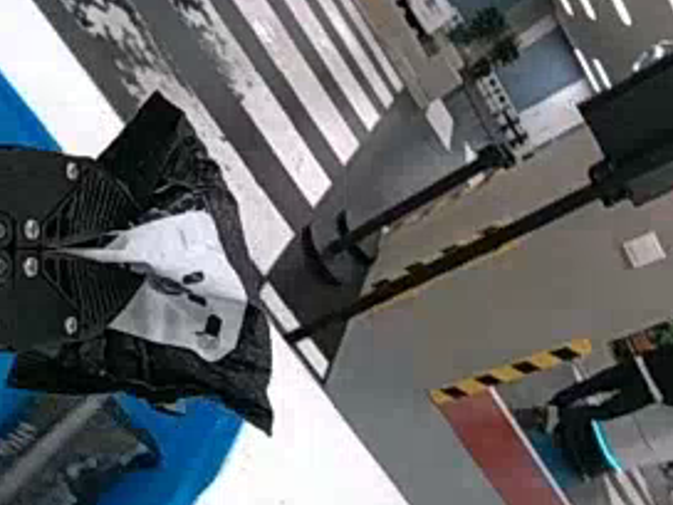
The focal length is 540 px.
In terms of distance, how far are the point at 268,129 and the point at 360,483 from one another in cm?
225.5

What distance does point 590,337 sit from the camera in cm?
242.9

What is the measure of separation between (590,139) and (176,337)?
2751mm

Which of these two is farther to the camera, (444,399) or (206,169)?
(444,399)

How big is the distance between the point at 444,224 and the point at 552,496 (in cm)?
226.3

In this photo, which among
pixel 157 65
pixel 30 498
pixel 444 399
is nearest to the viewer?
pixel 30 498

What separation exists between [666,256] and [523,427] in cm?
204.7

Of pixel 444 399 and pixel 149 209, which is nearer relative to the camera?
pixel 149 209

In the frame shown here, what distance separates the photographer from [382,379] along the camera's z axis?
2.410m

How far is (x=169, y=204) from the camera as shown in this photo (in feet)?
0.547

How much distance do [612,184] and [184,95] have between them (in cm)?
155.9

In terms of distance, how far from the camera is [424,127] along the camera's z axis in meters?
6.043

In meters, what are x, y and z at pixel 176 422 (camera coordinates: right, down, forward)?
(-0.107, 0.113, 0.352)

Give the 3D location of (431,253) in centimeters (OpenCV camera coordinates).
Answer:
(43.6, 0.5, 251.2)

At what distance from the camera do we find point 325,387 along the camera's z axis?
2017 mm

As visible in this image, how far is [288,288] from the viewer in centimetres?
212.6

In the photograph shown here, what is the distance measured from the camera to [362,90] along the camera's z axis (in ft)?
14.929

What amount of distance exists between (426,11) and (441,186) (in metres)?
7.480

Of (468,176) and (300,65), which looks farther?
(300,65)

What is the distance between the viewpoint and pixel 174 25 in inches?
90.60

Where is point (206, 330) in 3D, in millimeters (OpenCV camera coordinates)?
(-43, 26, 174)

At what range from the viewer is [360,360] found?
7.668ft

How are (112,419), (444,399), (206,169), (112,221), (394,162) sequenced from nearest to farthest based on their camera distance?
(112,221)
(206,169)
(112,419)
(444,399)
(394,162)
